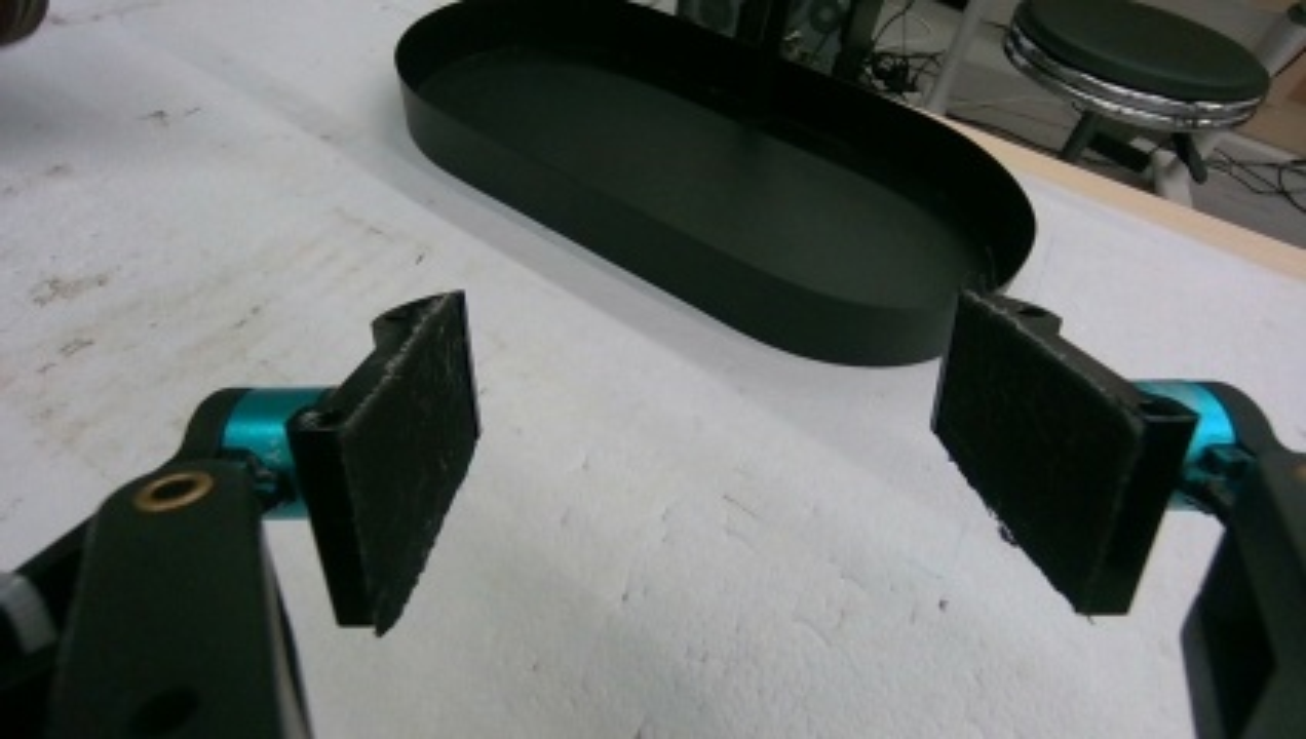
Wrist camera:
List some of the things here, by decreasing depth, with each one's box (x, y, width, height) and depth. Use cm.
- round black stool: [1004, 0, 265, 182]; 80.2 cm
- black oval tray: [397, 0, 638, 366]; 30.4 cm

